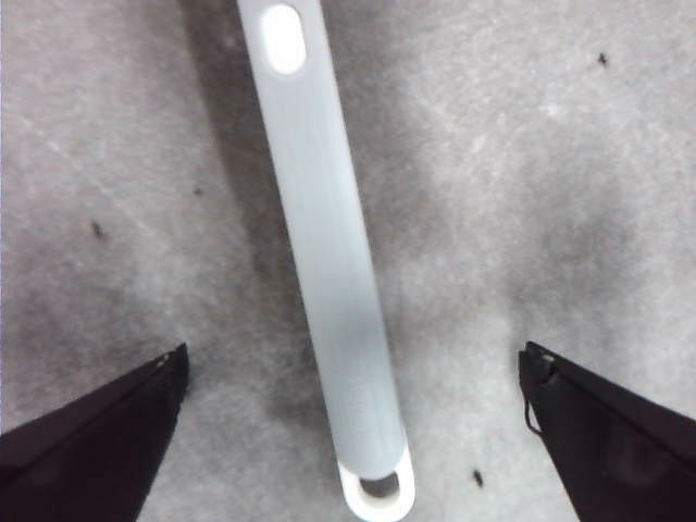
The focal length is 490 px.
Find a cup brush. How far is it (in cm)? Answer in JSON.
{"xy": [326, 271], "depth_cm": 11.7}
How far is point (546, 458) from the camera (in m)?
0.137
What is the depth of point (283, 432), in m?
0.135
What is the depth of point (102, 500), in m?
0.094
